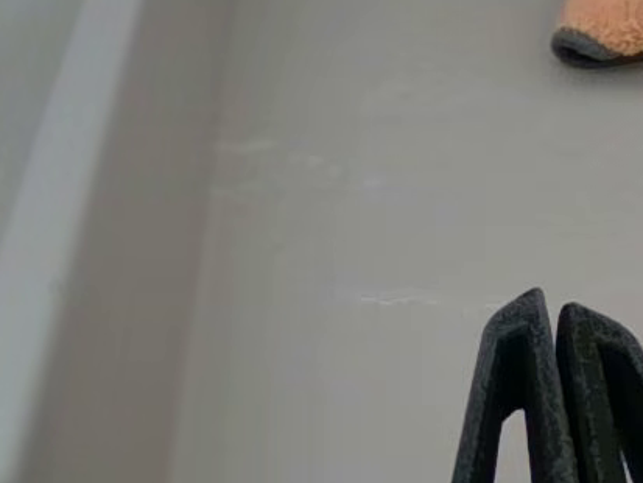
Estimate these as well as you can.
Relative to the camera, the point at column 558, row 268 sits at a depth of 9.7 inches.
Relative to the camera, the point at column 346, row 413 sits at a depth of 9.0 inches.
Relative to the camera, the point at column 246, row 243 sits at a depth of 10.7 inches.
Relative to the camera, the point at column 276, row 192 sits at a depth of 11.2 inches.
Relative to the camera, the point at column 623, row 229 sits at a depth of 10.0 inches.
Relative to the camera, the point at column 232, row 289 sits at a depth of 10.3 inches.
